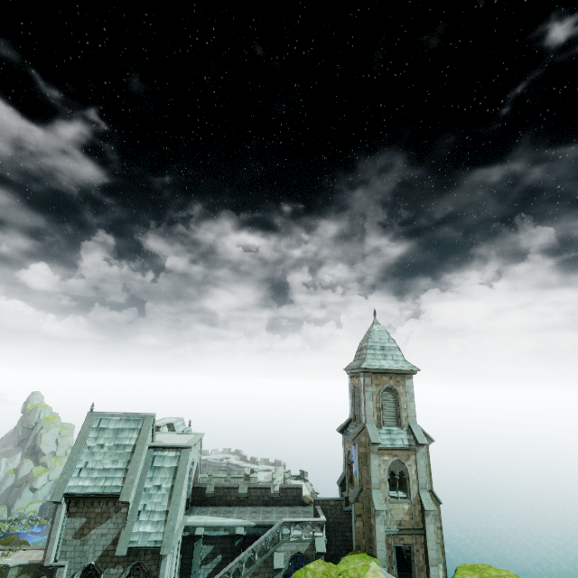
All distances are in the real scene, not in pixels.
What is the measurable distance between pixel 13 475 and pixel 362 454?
3414 inches

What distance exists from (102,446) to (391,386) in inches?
1003

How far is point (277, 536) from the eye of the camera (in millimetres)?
22594

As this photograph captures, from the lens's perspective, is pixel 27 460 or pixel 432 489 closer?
pixel 432 489

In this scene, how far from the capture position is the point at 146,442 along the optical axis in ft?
78.9

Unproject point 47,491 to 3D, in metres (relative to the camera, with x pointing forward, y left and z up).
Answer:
(66.69, 55.75, -46.79)

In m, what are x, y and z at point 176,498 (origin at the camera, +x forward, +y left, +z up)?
(22.81, 8.88, -16.50)

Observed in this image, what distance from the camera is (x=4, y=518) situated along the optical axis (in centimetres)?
6006

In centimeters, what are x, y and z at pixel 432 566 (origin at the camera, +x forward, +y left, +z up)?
(2238, -1108, -2150)

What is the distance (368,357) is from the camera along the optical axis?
93.6 feet

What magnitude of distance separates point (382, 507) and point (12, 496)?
86.8 m

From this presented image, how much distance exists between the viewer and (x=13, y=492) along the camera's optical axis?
65.6m

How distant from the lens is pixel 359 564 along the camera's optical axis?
66.7ft

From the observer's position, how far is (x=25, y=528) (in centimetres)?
5650

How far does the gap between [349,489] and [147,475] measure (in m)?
18.1

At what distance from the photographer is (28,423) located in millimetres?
74375

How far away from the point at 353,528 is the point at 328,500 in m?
2.81

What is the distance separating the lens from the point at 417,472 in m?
24.7

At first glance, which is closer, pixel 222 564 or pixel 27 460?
pixel 222 564

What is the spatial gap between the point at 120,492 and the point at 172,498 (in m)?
3.80

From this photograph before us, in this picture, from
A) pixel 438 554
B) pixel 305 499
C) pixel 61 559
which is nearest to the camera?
pixel 61 559

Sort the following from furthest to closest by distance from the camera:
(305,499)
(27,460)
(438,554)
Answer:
(27,460) → (305,499) → (438,554)

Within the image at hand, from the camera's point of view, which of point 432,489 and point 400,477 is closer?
point 432,489
